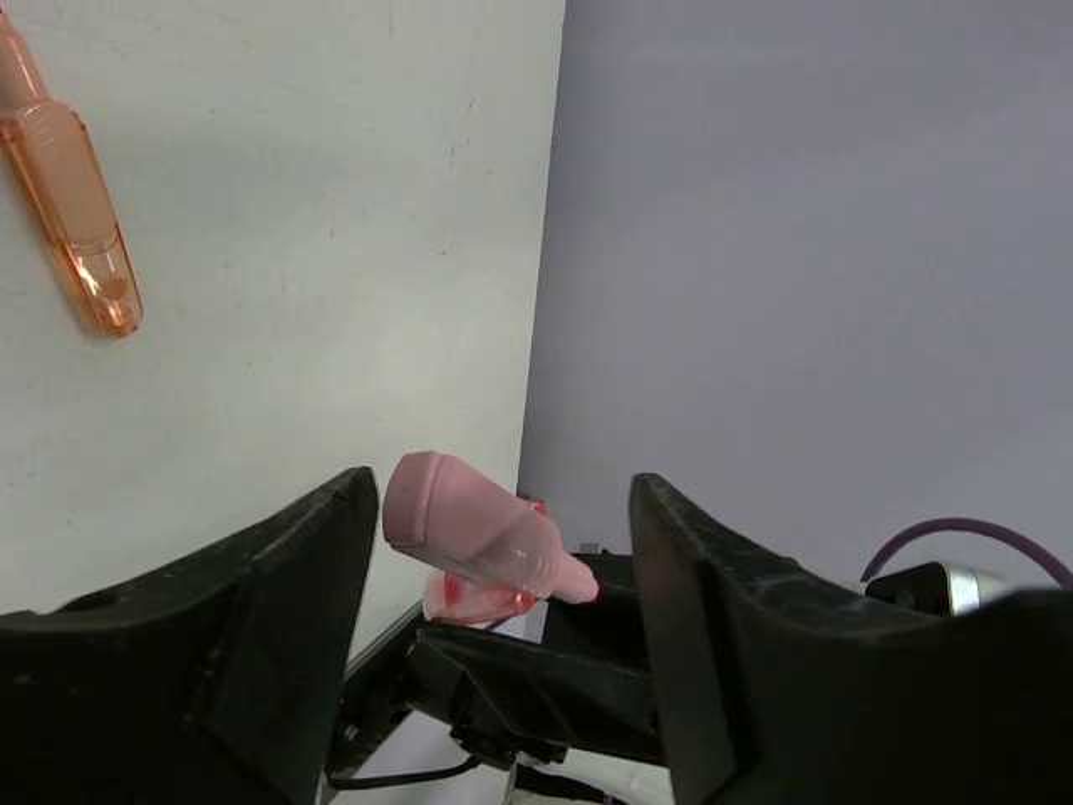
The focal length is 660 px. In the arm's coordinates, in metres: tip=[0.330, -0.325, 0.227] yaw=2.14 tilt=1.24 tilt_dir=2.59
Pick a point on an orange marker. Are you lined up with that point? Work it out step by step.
Orange marker: at (46, 143)
Spot straight below the gripper: (500, 482)
Error right in the picture ≈ 0.046 m (measured in the arm's xy plane; from this camera angle, the point appears left of the landing spot)
Error up in the picture ≈ 0.065 m
Picture right, in the arm's axes = (cos(yaw), sin(yaw)) = (cos(2.14), sin(2.14)) = (-0.539, 0.842)
Picture up, in the arm's axes = (-sin(yaw), cos(yaw)) = (-0.842, -0.539)
Move = error right × picture right + error up × picture up = 0.046 × (-0.539, 0.842) + 0.065 × (-0.842, -0.539) = (-0.080, 0.004) m
Target = tip + move = (0.330, -0.325) + (-0.080, 0.004) = (0.250, -0.321) m
Distance to move = √((-0.080)² + 0.004²) = 0.080 m
Lined up (within 0.02 m)? 0.080 ≥ 0.02, so no
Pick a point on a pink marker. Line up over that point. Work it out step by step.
Pink marker: at (453, 519)
Spot straight below the gripper: (500, 482)
Error right in the picture ≈ -0.022 m
Error up in the picture ≈ 0.006 m (measured in the arm's xy plane; from this camera angle, the point appears below the landing spot)
Picture right, in the arm's axes = (cos(yaw), sin(yaw)) = (cos(2.14), sin(2.14)) = (-0.539, 0.842)
Picture up, in the arm's axes = (-sin(yaw), cos(yaw)) = (-0.842, -0.539)
Move = error right × picture right + error up × picture up = -0.022 × (-0.539, 0.842) + 0.006 × (-0.842, -0.539) = (0.007, -0.022) m
Target = tip + move = (0.330, -0.325) + (0.007, -0.022) = (0.337, -0.347) m
Distance to move = √(0.007² + (-0.022)²) = 0.023 m
Lined up already (within 0.02 m)? 0.023 ≥ 0.02, so no
